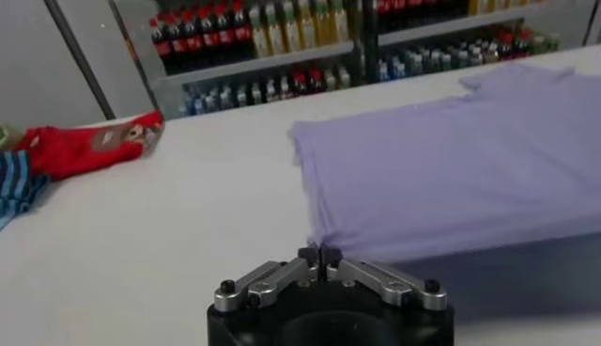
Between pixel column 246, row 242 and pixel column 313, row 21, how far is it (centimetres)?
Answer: 123.0cm
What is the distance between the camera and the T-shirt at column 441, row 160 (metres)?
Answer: 0.416m
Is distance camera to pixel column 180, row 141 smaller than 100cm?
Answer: yes
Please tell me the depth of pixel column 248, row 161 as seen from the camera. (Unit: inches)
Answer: 19.7in
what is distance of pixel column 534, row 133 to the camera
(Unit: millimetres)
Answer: 429mm
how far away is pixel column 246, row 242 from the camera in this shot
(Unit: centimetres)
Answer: 35.1cm
